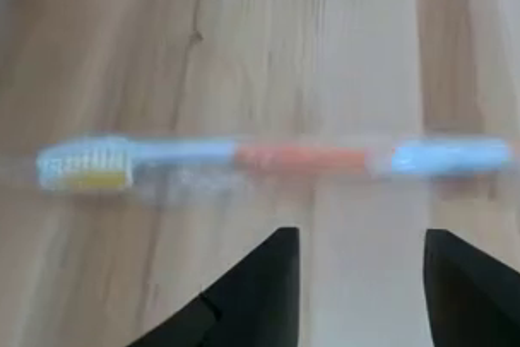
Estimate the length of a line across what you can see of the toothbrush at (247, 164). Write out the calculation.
Actual size ≈ 18.4 cm
Opposite edges: (36, 164), (519, 164)
Size in the image = 519 − 36 = 483 px
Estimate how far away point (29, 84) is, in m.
0.21
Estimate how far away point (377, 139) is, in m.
0.22
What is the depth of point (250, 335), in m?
0.06
